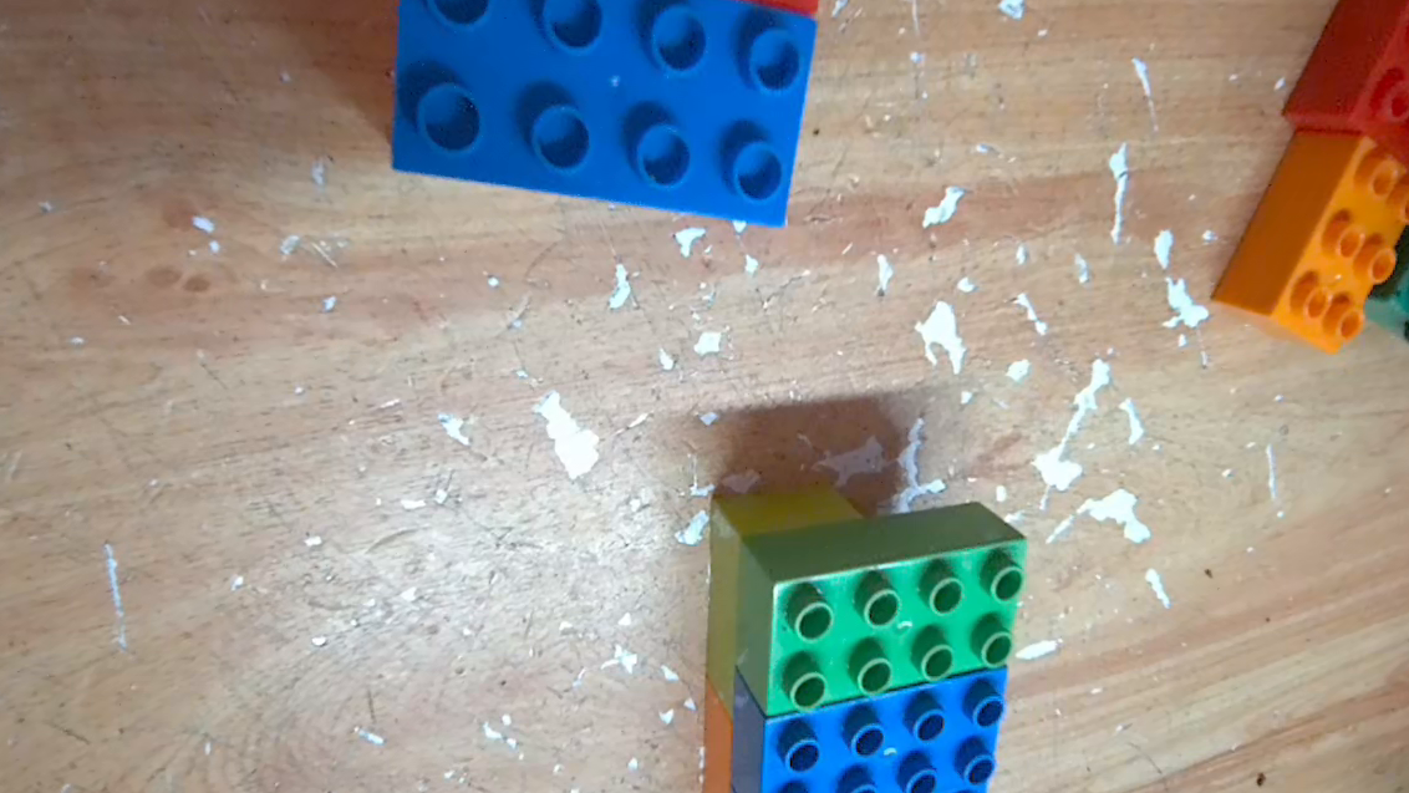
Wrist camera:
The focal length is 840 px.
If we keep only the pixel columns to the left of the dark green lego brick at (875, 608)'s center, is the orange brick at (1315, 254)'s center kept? No.
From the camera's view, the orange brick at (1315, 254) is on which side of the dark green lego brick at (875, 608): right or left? Right.
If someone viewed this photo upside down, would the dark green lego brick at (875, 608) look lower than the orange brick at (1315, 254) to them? No.
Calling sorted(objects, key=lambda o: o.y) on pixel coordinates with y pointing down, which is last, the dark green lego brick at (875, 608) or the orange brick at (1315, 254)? The dark green lego brick.
